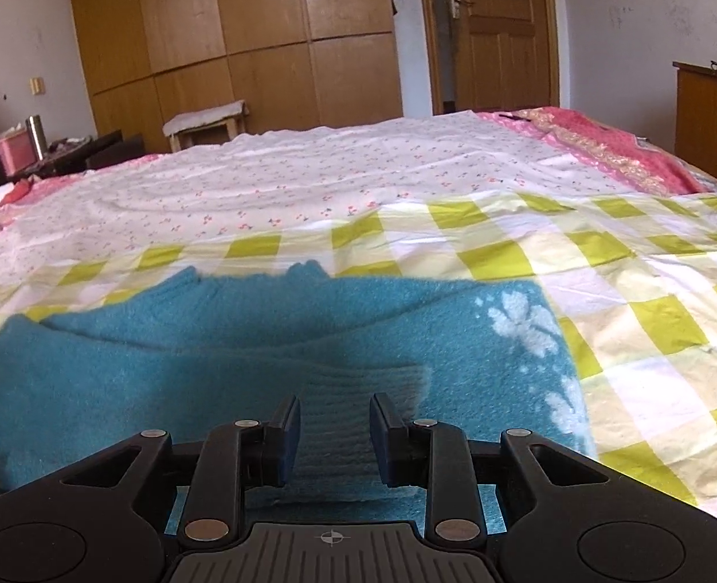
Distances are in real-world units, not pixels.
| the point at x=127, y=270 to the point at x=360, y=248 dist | 26.1 cm. |
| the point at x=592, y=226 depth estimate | 39.5 cm. |
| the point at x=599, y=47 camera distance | 198.5 cm. |
